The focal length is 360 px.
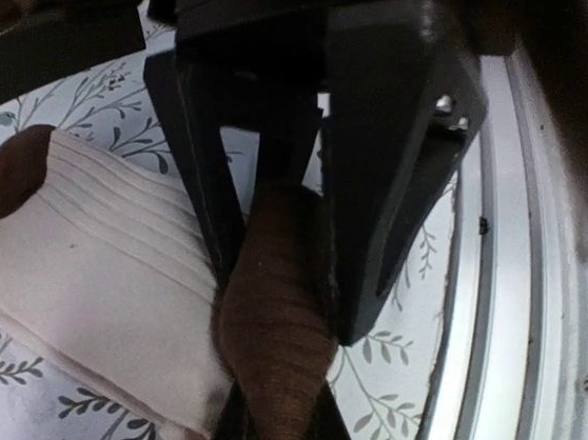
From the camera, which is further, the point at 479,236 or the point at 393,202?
the point at 479,236

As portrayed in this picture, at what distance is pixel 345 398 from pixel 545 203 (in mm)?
140

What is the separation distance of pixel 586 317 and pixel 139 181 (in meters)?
0.208

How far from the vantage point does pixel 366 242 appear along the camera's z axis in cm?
7.2

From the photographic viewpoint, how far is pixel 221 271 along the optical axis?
11.0cm

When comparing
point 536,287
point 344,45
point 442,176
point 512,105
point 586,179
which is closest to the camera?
point 344,45

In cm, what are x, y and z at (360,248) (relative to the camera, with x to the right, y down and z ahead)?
(1.4, 0.6, 7.3)

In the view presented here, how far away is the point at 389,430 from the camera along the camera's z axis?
10.5 centimetres

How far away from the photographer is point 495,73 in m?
0.209

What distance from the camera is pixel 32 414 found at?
0.303ft

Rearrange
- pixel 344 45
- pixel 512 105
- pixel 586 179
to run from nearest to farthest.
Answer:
pixel 344 45, pixel 586 179, pixel 512 105

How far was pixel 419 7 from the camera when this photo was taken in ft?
0.156

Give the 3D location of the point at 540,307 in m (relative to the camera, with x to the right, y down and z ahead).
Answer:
(0.108, 0.039, 0.129)

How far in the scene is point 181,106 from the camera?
9.2cm

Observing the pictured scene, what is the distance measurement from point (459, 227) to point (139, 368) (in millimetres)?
137

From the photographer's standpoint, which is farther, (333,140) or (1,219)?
(1,219)

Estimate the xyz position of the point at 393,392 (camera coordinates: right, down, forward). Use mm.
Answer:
(35, 59, 111)

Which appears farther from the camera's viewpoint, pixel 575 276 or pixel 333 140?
pixel 575 276

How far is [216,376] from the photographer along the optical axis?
0.343 ft

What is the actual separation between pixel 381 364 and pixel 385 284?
4.1 centimetres

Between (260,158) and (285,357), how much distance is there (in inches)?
2.92

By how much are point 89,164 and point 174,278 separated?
0.062 metres

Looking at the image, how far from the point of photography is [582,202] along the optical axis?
16.0 cm
